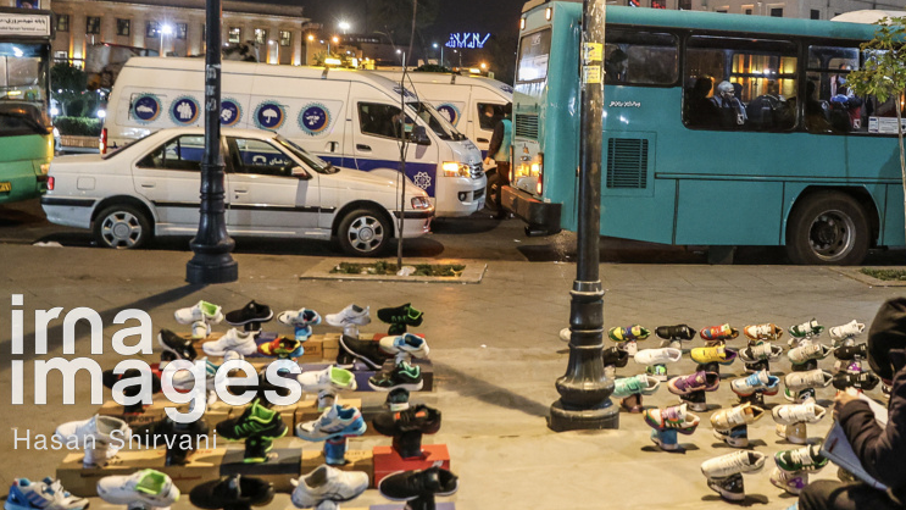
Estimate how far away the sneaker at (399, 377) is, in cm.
608.2
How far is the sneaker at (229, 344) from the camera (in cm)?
602.3
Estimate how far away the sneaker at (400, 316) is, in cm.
668.4
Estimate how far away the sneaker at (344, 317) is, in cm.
652.0
